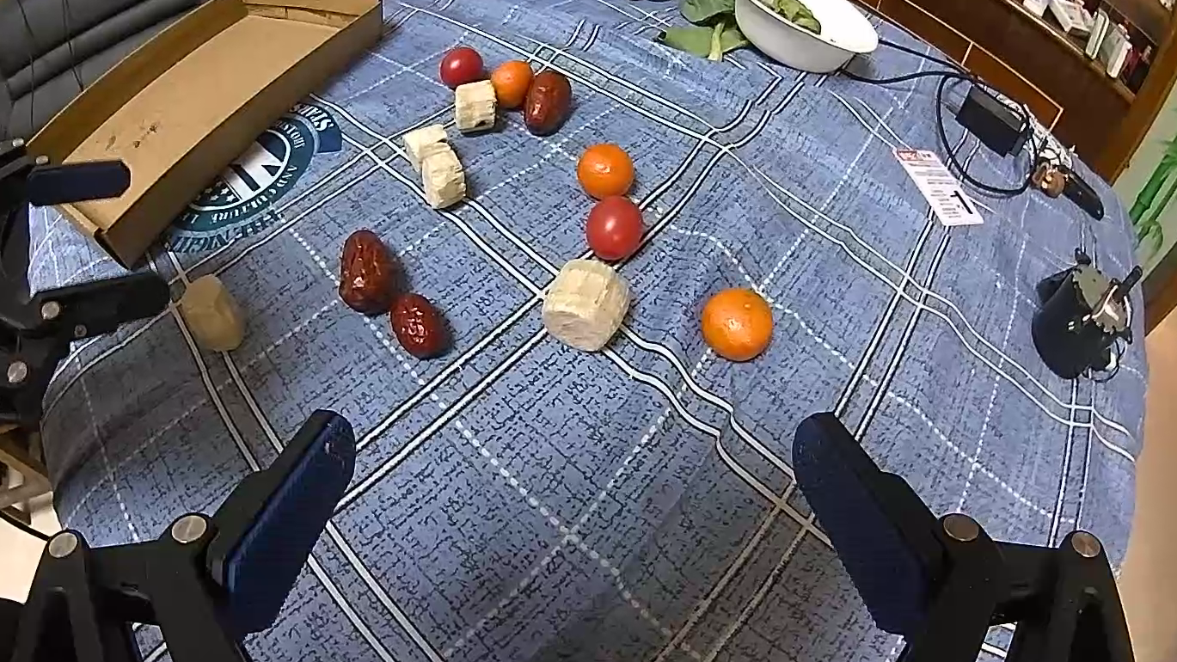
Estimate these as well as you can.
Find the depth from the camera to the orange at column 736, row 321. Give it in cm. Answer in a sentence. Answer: The z-distance from the camera to the orange at column 736, row 321 is 22.4 centimeters.
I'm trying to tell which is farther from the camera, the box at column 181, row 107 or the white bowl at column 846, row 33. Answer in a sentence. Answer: Between the box at column 181, row 107 and the white bowl at column 846, row 33, the object deeper in the scene is the white bowl.
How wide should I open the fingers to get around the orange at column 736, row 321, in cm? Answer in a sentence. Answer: Side to side, the width of the orange at column 736, row 321 is about 3.2 centimeters.
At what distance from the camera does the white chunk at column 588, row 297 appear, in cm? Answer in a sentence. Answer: Measured from the camera, the white chunk at column 588, row 297 is 22.0 centimeters away.
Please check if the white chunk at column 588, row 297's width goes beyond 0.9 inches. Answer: yes
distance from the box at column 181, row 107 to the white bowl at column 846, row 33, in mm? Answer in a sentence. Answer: The straight-line distance between the box at column 181, row 107 and the white bowl at column 846, row 33 is 586 millimeters.
